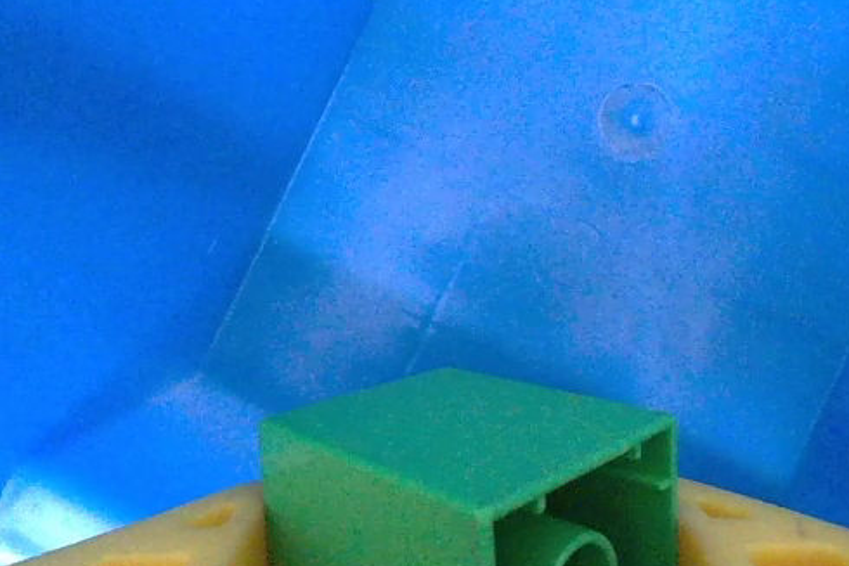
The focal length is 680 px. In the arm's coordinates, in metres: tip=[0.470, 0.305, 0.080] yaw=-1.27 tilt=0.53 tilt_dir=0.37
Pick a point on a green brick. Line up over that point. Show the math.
Green brick: pixel (470, 525)
Going straight down, the gripper lands at: (467, 514)
Gap right in the picture ~ 0.003 m
Gap up in the picture ~ 0.009 m
Picture right, in the arm's axes = (cos(yaw), sin(yaw)) = (cos(-1.27), sin(-1.27)) = (0.296, -0.955)
Picture up, in the arm's axes = (-sin(yaw), cos(yaw)) = (0.955, 0.296)
Move = gap right * picture right + gap up * picture up = 0.003 * (0.296, -0.955) + 0.009 * (0.955, 0.296) = (0.009, 0.000) m
New position = tip + move = (0.470, 0.305) + (0.009, 0.000) = (0.479, 0.305) m
Length of the move = sqrt(0.009**2 + 0.000**2) = 0.009 m
Lined up already (within 0.02 m)? 0.009 < 0.02, so yes
